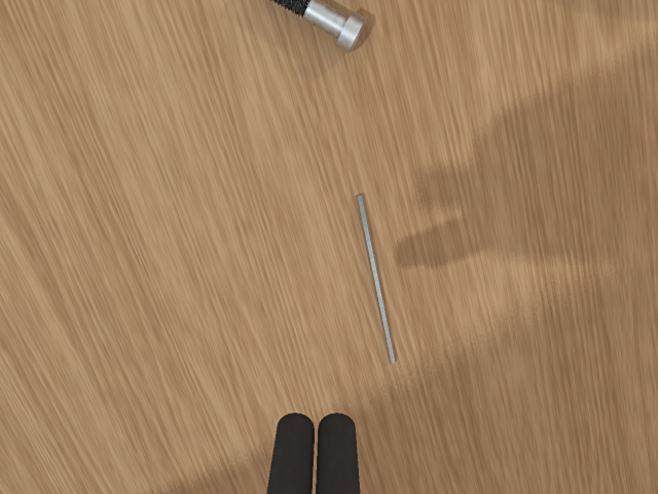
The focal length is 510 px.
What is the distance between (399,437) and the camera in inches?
8.88

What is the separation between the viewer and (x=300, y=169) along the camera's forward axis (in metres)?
0.19

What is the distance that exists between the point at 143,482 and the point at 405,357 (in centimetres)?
13.3

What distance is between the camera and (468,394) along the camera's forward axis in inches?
8.62

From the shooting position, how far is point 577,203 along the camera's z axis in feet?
0.64

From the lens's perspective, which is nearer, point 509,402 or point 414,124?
point 414,124

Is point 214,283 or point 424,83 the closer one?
point 424,83

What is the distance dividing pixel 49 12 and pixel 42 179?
0.192 feet

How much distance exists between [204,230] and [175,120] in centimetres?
4.2

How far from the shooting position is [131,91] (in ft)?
0.60

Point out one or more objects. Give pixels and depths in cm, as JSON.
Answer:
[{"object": "bolt", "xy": [328, 21], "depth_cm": 16.6}]

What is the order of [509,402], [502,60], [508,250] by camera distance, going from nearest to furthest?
[502,60] → [508,250] → [509,402]

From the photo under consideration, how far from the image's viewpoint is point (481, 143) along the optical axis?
0.616ft

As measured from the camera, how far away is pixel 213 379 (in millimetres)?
217

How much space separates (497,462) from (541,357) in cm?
5.4

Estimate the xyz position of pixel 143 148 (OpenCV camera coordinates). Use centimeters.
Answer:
(-6.8, -3.6, 18.9)

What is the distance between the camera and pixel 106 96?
183 mm

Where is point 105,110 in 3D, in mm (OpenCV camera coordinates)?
(-81, -49, 185)
